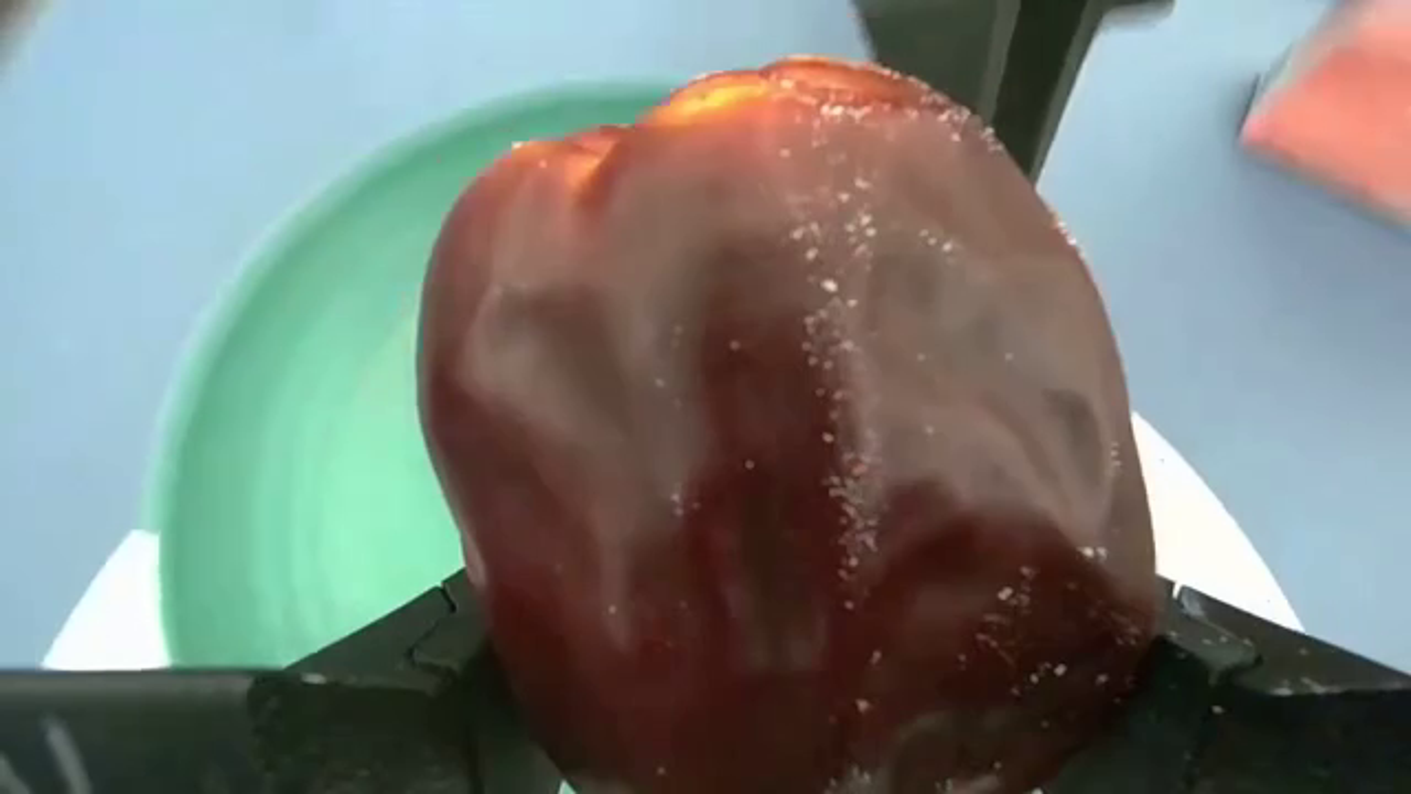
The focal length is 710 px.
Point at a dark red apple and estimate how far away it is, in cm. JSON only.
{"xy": [785, 420], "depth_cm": 5.9}
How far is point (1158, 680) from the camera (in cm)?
6.3
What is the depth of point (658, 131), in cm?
6.6
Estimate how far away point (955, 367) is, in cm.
6.4
